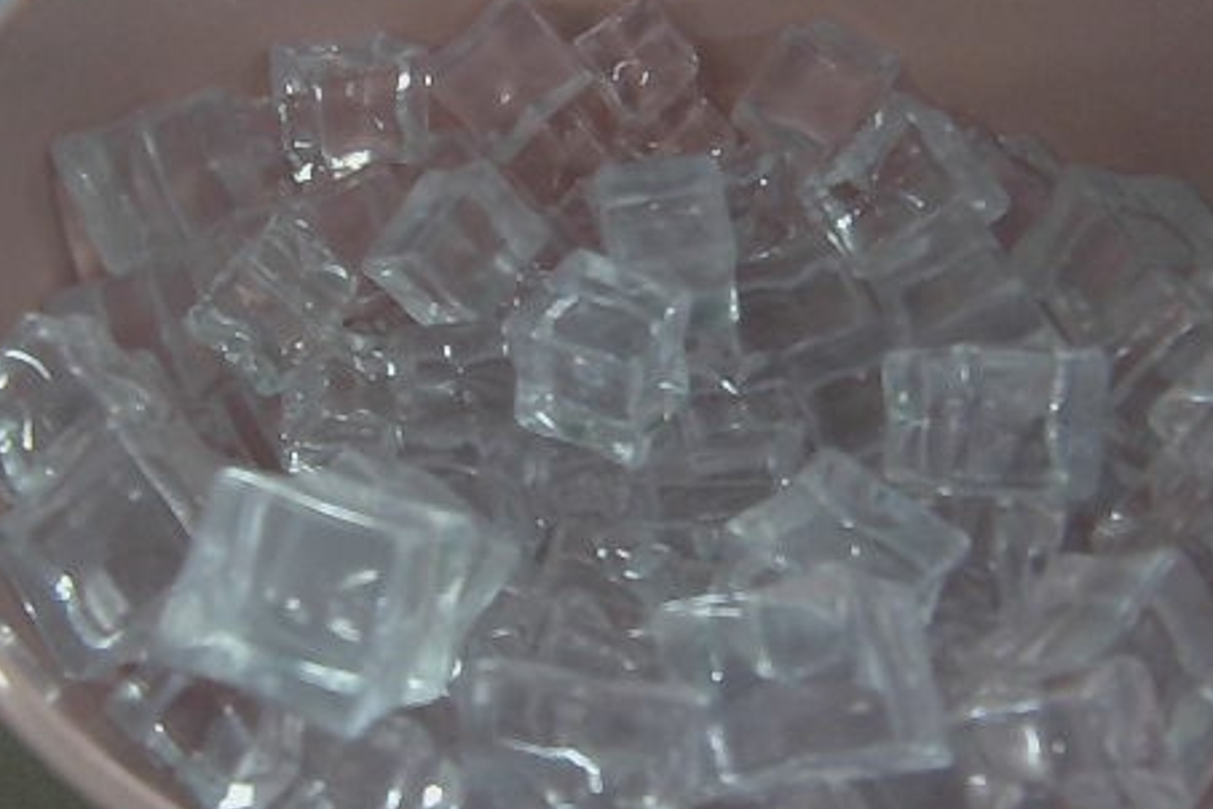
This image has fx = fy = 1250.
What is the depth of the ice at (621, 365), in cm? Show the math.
True span ≈ 2.9 cm
Endpoints: (509, 318), (684, 392)
Span in the image = √((684 − 509)² + (392 − 318)²) = 190 px
Distance = focal length × true span / span in the image = 1250 × 2.9 / 190 = 19.1 cm
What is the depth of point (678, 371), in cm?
19.2
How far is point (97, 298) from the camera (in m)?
0.189
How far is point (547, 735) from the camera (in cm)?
13.7
